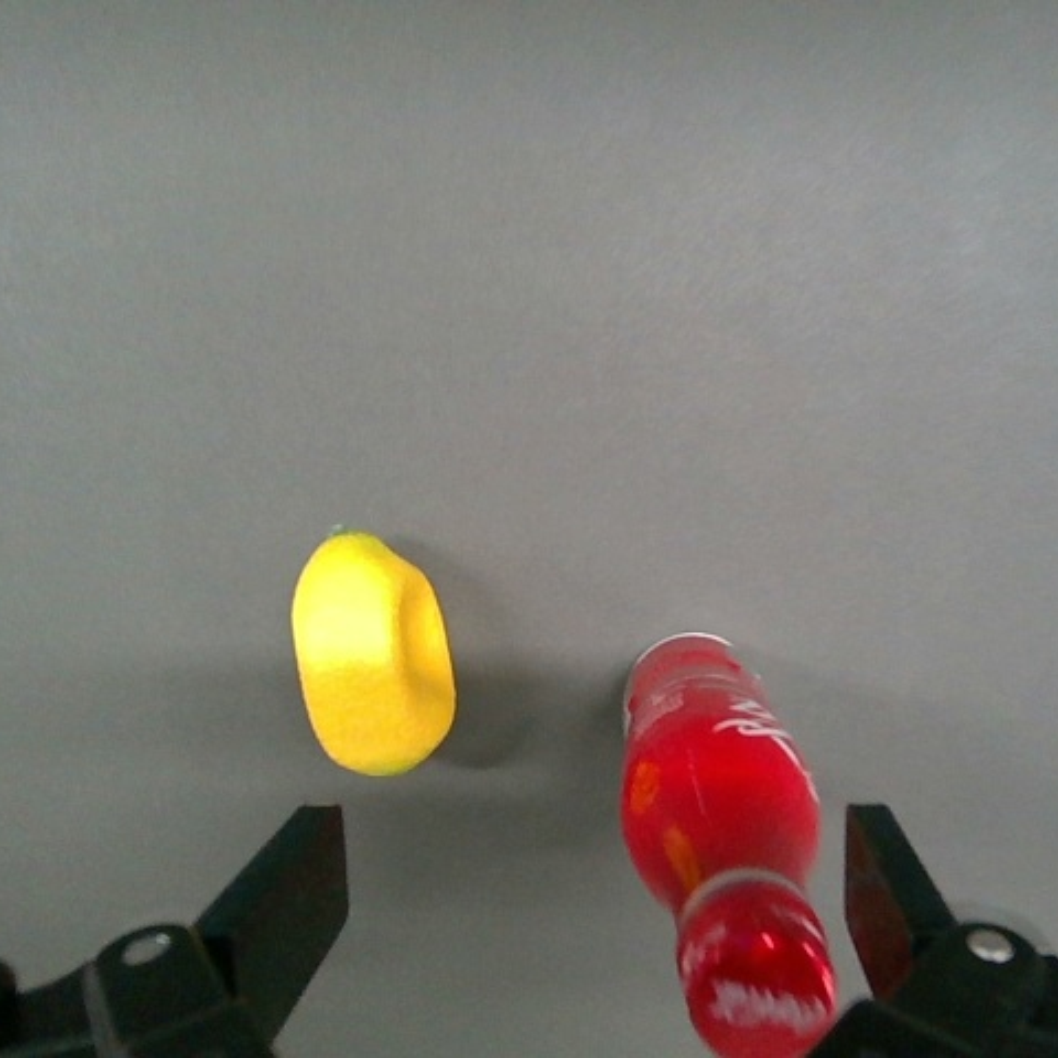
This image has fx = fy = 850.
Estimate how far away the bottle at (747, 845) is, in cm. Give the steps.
True size ~ 4.4 cm
Edges: (631, 857), (819, 838)
Size in pixels = sqrt((819 - 631)**2 + (857 - 838)**2) = 189 px
Depth = focal length * true size / size in pixels = 850 * 4.4 / 189 = 19.8 cm
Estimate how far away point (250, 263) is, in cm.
30.2
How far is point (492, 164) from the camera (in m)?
0.302
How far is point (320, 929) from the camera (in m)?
0.132
